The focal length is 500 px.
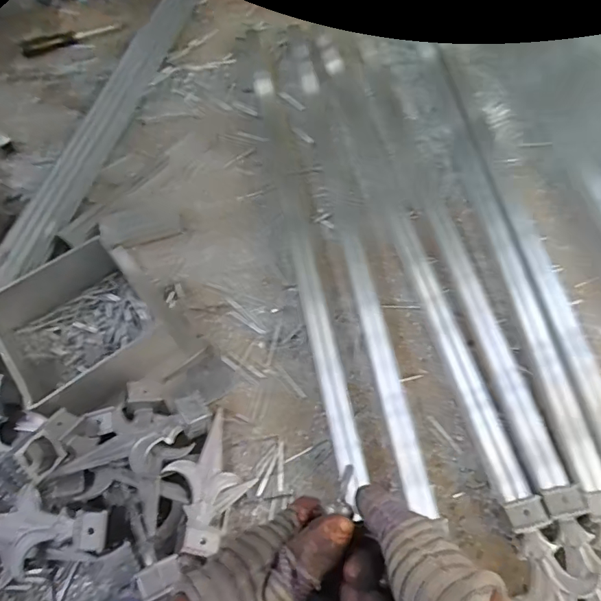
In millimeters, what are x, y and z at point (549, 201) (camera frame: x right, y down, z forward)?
(342, -136, 682)

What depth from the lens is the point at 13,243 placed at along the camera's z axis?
1.974ft

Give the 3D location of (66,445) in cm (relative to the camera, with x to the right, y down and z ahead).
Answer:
(-22.4, 13.9, 47.3)

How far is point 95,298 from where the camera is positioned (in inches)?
23.74

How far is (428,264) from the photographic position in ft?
2.011

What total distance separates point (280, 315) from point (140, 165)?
32.6 centimetres

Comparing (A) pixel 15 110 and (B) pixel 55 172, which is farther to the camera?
(A) pixel 15 110

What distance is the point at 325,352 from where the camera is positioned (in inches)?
21.93

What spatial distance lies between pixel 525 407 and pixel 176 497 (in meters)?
0.368

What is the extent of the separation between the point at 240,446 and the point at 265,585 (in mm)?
286

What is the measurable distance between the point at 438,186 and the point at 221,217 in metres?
0.310

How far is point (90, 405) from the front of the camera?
500 millimetres

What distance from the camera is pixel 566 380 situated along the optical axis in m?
0.534

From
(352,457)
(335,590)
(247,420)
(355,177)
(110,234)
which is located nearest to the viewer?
(335,590)

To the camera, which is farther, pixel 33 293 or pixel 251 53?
pixel 251 53

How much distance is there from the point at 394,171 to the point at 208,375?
40.2 centimetres

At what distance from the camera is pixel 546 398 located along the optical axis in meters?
0.532

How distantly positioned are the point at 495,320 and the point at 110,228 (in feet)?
1.614

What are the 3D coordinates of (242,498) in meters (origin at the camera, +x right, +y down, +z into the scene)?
(-0.059, 0.200, 0.502)

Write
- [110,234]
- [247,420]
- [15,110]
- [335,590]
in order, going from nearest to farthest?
[335,590] → [247,420] → [110,234] → [15,110]

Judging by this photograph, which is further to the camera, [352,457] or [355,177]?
[355,177]

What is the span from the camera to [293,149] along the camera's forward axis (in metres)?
0.755

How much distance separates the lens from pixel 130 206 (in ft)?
2.253
